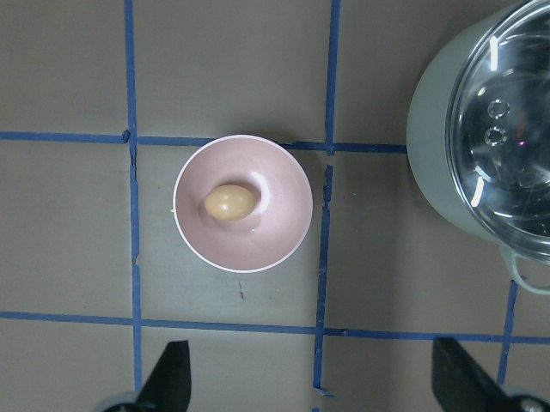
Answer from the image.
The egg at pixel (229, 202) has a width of 4 cm.
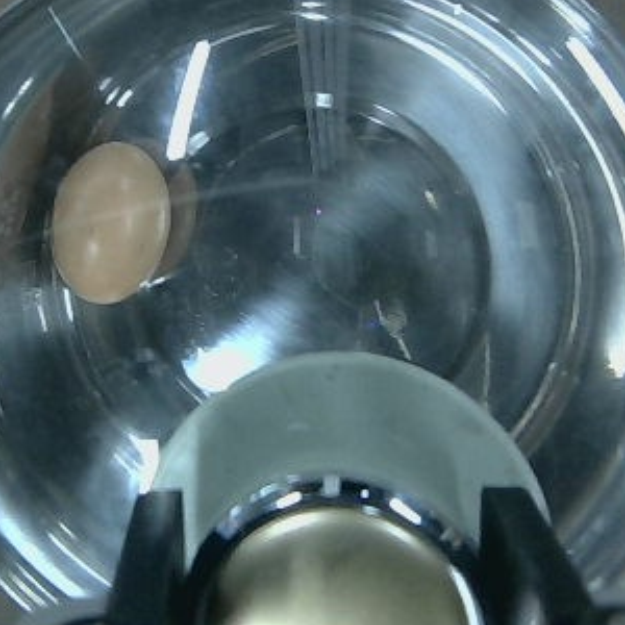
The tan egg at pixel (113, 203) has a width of 3 cm.
